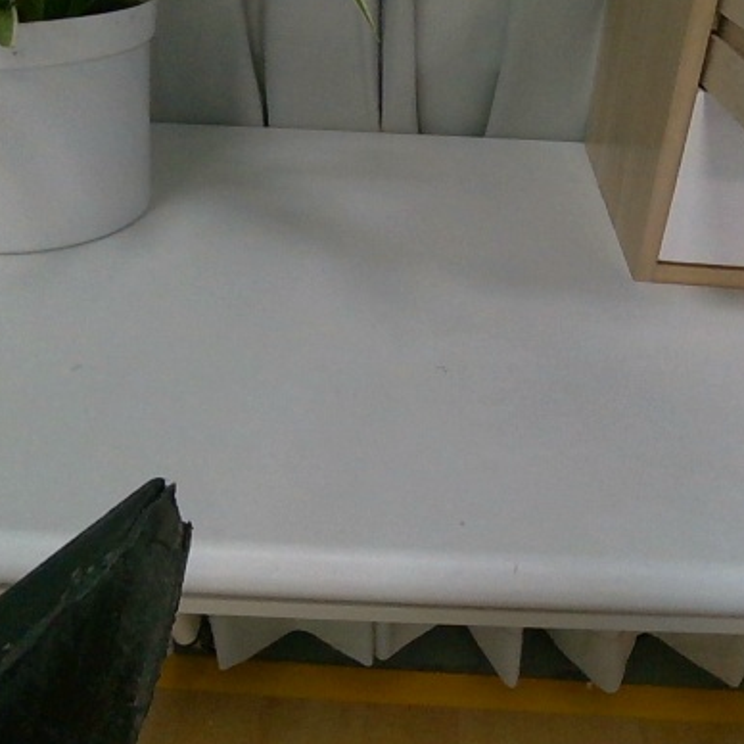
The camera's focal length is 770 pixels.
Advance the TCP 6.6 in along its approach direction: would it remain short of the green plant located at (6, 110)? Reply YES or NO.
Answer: YES
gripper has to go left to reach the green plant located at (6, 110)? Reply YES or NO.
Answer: YES
